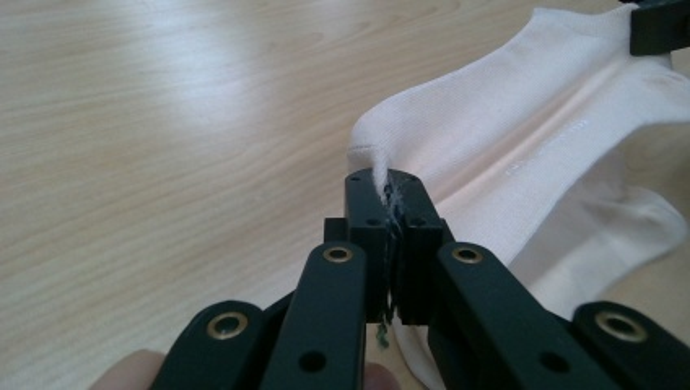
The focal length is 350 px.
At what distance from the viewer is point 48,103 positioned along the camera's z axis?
20.3 centimetres

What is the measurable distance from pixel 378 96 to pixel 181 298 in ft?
0.585

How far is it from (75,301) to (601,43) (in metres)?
0.251

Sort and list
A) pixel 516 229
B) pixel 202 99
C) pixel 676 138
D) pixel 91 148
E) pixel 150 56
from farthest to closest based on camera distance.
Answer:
pixel 676 138, pixel 150 56, pixel 202 99, pixel 91 148, pixel 516 229

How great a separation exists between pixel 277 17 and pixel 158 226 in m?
0.219

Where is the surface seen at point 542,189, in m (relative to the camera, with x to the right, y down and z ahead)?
(0.060, -0.001, 0.106)

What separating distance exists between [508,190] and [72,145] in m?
0.211

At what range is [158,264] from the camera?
5.97 inches

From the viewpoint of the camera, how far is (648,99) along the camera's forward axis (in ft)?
0.447

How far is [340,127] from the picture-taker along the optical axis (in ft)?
0.732

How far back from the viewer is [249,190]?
0.599ft

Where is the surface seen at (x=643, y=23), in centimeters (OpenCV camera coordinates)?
(14.2, -8.1, 16.6)

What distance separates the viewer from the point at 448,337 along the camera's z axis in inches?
2.81

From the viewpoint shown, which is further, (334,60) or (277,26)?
(277,26)

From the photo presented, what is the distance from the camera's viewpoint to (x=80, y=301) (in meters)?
0.138

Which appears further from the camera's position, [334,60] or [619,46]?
[334,60]

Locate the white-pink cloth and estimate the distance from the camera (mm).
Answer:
(523, 137), 127 mm

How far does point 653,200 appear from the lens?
0.687ft
